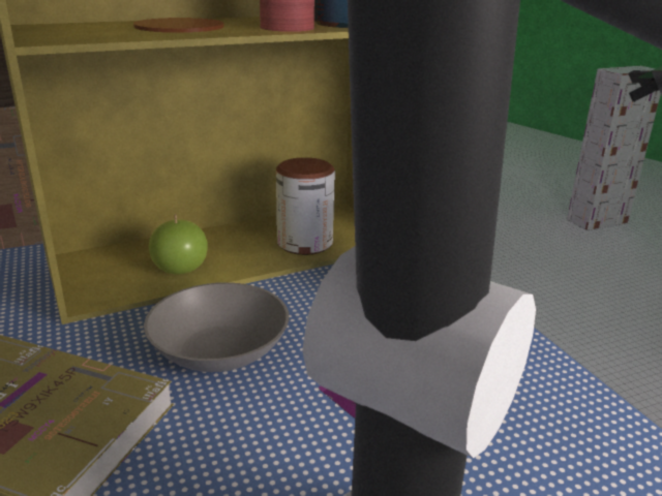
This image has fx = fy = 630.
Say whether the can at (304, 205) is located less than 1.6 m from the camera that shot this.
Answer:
yes
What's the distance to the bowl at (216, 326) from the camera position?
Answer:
0.661 m
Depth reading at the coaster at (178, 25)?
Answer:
0.668 m
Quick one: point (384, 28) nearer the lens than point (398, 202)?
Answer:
yes
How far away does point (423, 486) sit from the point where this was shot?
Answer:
0.326 m
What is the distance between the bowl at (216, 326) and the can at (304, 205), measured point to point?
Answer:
0.197 m
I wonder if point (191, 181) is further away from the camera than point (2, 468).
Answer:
yes
